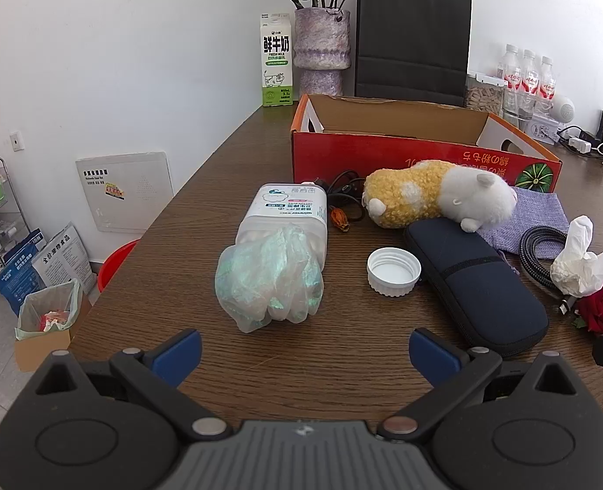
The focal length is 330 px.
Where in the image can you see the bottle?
(284, 220)

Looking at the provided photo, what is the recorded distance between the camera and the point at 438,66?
0.616 metres

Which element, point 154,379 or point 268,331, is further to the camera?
point 268,331

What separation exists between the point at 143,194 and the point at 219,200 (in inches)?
33.55

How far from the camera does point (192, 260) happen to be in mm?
272

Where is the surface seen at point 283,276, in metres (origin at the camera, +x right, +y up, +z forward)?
(-0.010, -0.018, 0.183)

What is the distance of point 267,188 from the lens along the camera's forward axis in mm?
285

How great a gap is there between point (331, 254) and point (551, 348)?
0.197 meters

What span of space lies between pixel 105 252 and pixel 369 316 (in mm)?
1386

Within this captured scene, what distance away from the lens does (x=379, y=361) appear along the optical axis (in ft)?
0.623

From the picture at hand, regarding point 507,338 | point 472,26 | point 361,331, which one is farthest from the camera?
point 472,26

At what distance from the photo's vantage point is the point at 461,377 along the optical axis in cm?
7.6

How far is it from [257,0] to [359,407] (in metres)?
0.888

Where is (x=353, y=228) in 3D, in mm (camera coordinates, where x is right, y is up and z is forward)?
(49, 16, 305)

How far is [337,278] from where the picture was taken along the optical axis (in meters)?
0.251

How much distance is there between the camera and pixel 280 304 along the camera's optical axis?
0.610 feet

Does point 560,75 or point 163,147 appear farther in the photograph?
point 163,147

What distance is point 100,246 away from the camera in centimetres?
124.6
